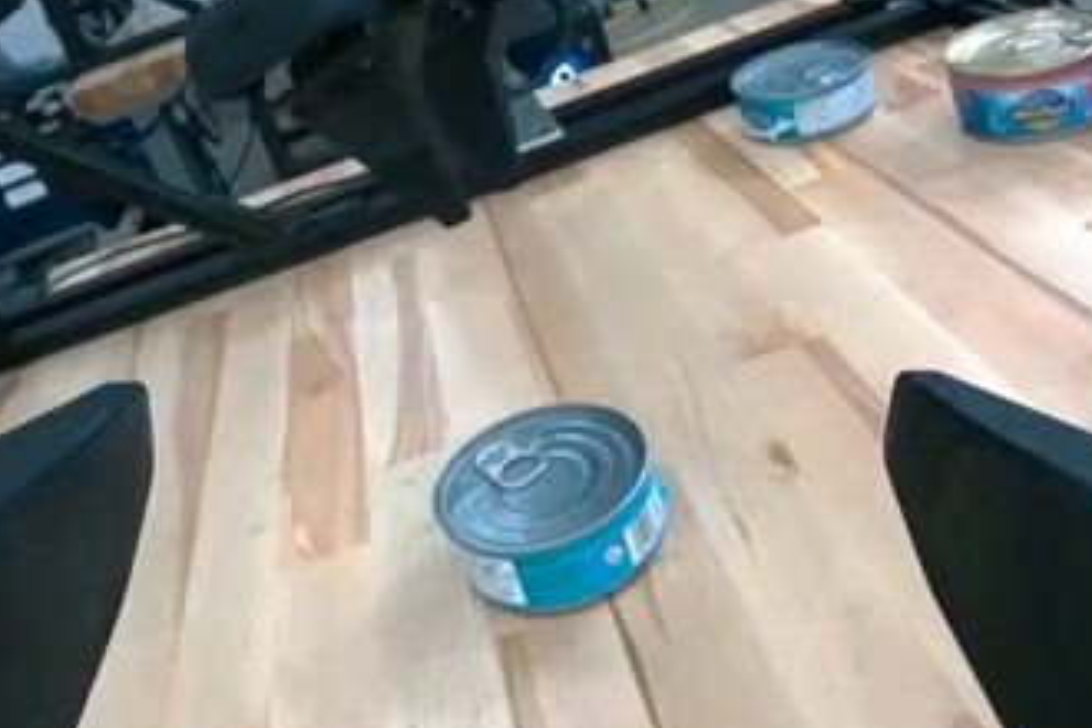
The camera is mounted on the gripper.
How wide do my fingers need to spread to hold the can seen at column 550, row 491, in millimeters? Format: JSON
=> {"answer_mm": 79}
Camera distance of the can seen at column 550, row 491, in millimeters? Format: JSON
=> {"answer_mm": 407}
